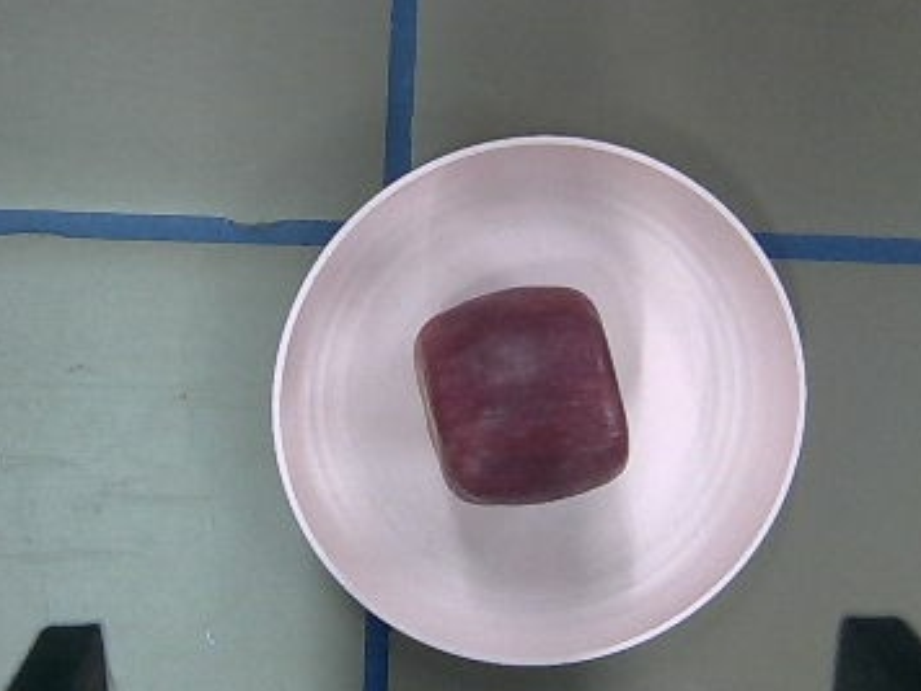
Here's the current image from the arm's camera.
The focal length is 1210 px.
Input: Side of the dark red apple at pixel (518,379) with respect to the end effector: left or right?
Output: right
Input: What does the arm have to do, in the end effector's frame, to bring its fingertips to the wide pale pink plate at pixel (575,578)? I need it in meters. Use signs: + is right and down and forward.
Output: (0.057, 0.108, 0.295)
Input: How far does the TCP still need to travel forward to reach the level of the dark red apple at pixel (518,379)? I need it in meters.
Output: 0.226
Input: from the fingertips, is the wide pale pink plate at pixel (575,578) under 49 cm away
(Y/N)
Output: Y
